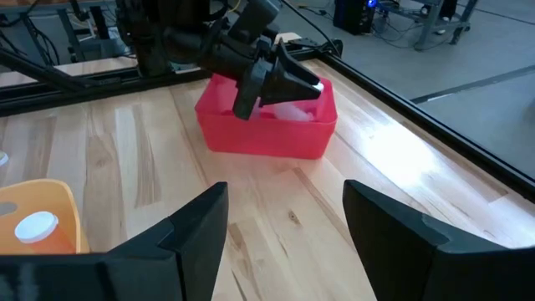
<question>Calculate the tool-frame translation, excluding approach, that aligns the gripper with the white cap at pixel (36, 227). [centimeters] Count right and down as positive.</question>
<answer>(-20, 8)</answer>
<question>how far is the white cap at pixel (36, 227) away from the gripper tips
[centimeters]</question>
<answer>23</answer>
